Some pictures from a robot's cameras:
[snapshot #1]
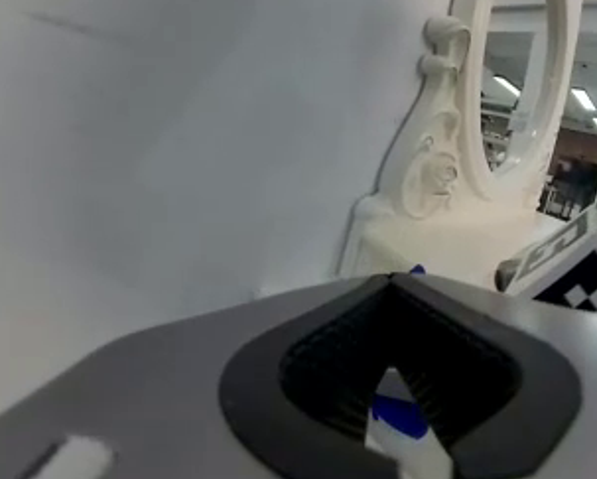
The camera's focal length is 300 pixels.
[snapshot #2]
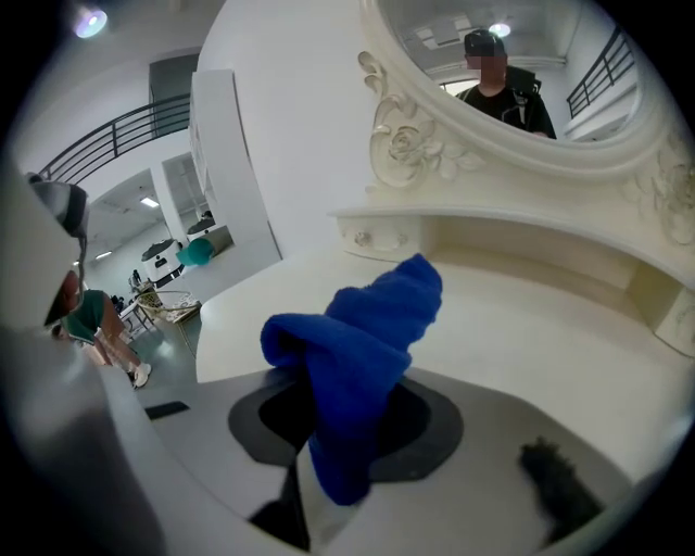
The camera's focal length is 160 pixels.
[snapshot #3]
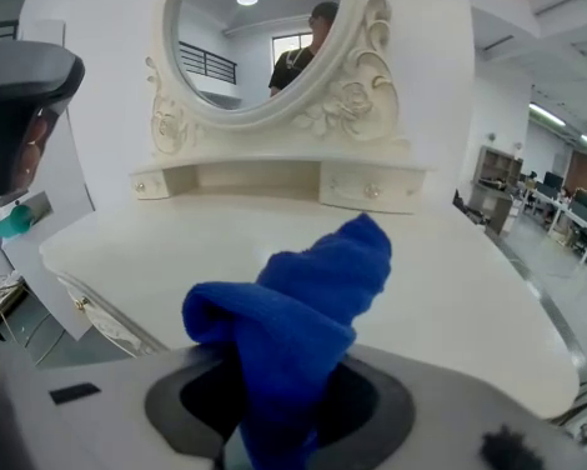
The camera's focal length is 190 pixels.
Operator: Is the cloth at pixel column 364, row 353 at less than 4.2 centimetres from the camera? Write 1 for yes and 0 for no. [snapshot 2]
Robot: 0
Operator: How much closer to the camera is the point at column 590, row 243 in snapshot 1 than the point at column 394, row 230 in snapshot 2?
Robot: 12.7 centimetres
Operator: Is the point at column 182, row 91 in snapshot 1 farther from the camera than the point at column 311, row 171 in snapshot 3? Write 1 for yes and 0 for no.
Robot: 0
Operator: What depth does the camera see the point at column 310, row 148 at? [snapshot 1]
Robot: 35.0 centimetres
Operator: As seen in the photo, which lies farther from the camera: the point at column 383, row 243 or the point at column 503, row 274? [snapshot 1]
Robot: The point at column 383, row 243
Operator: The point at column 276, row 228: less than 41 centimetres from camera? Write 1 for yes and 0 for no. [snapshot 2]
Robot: 0
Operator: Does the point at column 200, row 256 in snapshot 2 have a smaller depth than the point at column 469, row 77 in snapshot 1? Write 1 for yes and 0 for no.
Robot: 0
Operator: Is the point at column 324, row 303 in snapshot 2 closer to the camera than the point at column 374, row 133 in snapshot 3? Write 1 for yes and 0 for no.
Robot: 1
